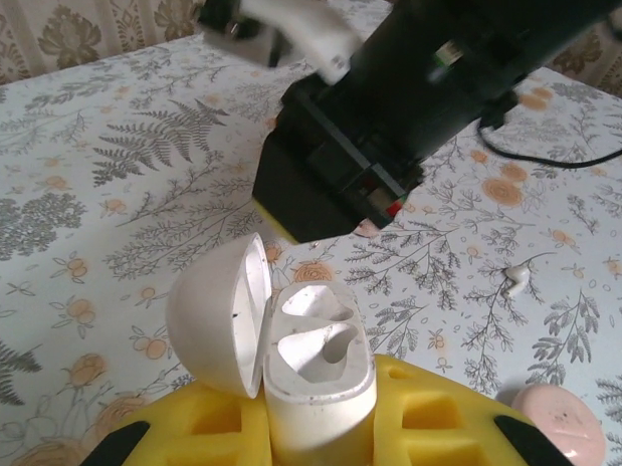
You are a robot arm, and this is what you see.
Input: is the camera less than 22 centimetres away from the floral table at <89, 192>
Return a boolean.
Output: false
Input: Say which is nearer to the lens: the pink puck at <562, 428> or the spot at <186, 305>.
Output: spot at <186, 305>
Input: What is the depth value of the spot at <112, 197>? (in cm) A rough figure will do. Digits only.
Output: 32
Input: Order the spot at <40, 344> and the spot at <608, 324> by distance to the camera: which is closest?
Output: spot at <40, 344>
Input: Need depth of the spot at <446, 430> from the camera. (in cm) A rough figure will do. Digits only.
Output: 6
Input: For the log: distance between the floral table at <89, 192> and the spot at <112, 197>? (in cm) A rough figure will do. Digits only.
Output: 2
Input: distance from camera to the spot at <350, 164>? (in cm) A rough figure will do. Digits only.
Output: 15
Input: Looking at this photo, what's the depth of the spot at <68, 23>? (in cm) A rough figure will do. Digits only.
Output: 43
